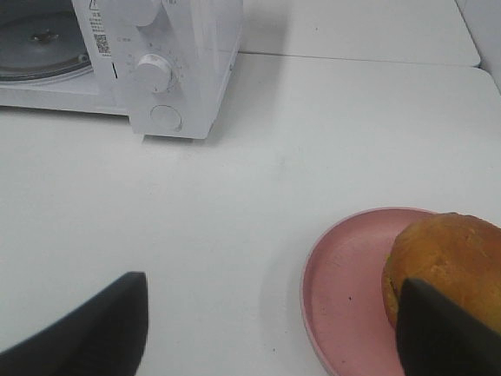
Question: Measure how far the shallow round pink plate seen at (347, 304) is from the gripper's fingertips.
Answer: approx. 283 millimetres

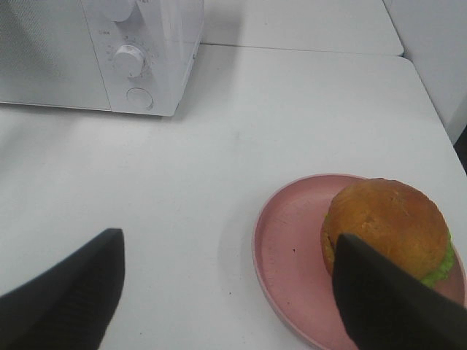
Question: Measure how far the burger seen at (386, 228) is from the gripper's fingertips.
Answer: approx. 219 millimetres

